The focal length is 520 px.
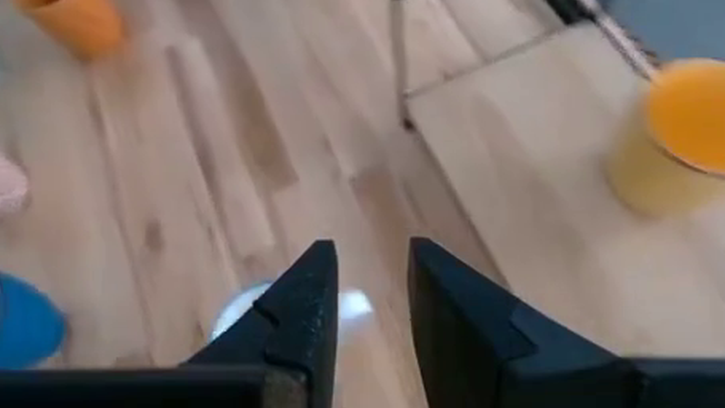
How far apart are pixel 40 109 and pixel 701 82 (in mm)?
634

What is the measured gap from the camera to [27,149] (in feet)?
1.794

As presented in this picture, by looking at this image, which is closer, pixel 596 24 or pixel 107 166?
pixel 596 24

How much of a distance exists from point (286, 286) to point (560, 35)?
48.1 cm

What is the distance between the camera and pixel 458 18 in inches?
22.02

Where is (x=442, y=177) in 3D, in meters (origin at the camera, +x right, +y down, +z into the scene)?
(0.074, -0.026, 0.495)

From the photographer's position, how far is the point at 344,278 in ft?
1.537

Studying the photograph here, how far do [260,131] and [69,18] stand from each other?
23.9cm

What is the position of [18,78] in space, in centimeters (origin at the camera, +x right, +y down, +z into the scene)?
(-41.6, -15.1, 58.4)

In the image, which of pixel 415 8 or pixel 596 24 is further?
pixel 415 8

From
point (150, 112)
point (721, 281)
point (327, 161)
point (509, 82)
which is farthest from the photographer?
point (150, 112)

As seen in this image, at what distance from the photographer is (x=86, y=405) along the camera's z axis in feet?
0.114

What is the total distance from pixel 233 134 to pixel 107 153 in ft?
0.463

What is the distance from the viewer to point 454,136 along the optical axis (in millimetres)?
459

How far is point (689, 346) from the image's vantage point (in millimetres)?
384

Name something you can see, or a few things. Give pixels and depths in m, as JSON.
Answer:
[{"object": "orange mug", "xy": [708, 133], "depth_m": 0.339}]

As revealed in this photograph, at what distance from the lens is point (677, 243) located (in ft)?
1.345

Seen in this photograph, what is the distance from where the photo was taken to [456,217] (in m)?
0.480
